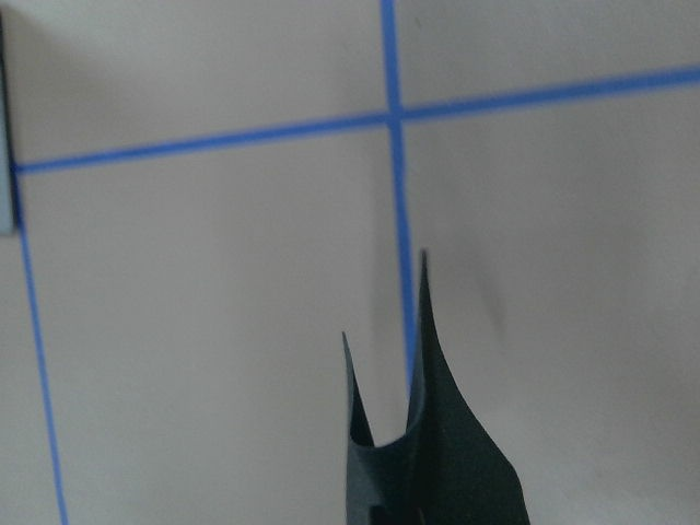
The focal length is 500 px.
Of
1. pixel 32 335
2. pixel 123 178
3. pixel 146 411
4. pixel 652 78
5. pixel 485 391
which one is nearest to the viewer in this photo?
pixel 652 78

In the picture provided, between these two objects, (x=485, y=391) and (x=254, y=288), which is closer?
(x=485, y=391)

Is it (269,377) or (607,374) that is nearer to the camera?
(607,374)

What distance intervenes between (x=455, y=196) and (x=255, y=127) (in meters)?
0.162

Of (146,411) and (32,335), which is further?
(32,335)

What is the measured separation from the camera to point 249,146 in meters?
0.390

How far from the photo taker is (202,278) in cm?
42.5

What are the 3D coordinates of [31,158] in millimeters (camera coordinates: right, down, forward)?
(-303, -98, 478)

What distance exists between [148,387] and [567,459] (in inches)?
14.06

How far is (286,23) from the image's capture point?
363 mm

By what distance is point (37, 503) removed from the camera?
0.553m

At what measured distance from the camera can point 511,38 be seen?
12.25 inches

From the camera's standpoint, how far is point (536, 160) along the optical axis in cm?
31.7

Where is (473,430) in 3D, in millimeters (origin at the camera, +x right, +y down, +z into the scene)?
(34, 46, 138)

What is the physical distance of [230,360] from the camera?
428mm

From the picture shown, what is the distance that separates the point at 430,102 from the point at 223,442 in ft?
1.085

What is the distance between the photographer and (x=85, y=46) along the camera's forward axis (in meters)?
0.434

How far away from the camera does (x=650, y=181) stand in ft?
0.973

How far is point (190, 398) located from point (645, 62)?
424 mm

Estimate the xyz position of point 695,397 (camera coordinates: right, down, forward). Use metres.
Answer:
(0.210, 0.083, 0.305)

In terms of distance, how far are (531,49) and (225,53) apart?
8.72 inches

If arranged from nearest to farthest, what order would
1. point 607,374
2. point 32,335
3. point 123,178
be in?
point 607,374 → point 123,178 → point 32,335

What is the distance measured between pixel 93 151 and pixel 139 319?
0.156 meters
